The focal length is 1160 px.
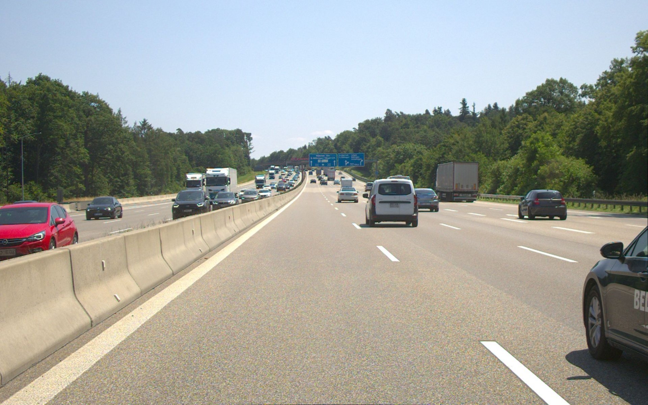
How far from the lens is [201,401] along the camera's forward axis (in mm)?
8117

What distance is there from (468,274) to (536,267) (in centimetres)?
234

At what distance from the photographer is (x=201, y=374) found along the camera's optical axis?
9149 mm

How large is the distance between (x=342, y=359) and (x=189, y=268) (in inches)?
397

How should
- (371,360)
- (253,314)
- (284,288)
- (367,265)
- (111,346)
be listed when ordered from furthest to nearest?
(367,265)
(284,288)
(253,314)
(111,346)
(371,360)

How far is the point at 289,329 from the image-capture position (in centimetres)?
1209

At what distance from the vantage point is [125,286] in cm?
1413

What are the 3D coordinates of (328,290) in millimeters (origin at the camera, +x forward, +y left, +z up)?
(16651, -100, -1309)

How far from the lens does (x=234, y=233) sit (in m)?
30.8

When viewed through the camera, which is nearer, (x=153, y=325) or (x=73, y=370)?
(x=73, y=370)

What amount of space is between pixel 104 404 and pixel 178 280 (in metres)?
9.83

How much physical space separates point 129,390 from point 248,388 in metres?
0.88

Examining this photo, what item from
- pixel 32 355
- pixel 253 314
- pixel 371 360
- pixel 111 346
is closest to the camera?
pixel 32 355

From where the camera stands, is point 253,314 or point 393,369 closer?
point 393,369

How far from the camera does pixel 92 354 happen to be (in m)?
10.2

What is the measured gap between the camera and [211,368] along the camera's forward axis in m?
9.53

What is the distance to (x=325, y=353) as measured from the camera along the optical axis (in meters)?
10.4

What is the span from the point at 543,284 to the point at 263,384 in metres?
9.76

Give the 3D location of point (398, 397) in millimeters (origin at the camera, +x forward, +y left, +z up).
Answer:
(8245, -543, -1412)

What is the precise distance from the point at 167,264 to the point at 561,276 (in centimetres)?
655

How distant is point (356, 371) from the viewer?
368 inches

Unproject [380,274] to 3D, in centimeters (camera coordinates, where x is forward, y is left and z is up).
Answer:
(1933, -98, -126)

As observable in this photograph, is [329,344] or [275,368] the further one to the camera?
[329,344]
